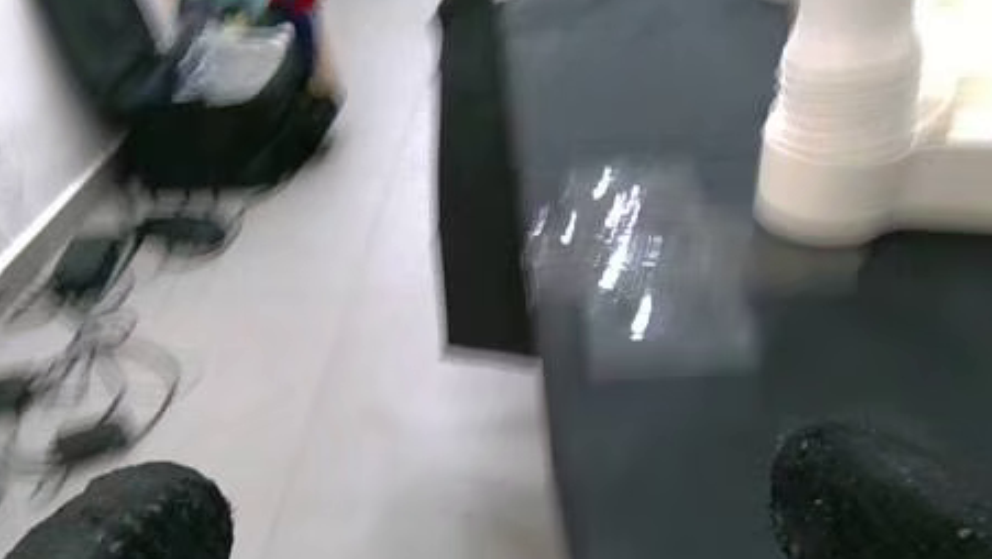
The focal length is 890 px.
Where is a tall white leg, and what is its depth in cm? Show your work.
Position in the image: (839, 135)
Endpoints: (787, 48), (917, 73)
Span in the image = √((917 - 787)² + (73 - 48)²) = 132 px
Real span ≈ 4.8 cm
Distance from the camera = focal length · real span / span in the image = 890 · 4.8 / 132 = 32.4 cm
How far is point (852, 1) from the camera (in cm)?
32.4
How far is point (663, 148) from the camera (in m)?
0.443
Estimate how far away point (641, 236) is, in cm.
38.5
